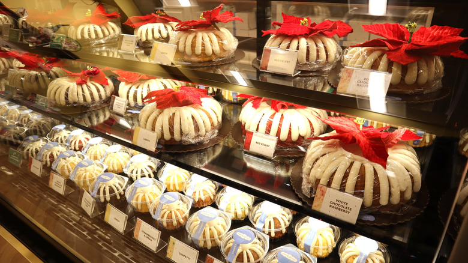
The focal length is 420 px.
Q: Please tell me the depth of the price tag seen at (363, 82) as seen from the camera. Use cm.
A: Roughly 67.9 centimeters.
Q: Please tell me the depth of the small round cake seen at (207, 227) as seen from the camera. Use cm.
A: Roughly 99.6 centimeters.
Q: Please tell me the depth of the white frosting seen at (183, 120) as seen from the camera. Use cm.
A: Roughly 95.3 centimeters.
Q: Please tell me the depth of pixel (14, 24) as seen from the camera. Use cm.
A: Roughly 124.5 centimeters.
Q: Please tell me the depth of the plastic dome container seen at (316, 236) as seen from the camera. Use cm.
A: Roughly 95.1 centimeters.
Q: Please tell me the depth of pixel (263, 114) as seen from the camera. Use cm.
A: Roughly 94.2 centimeters.
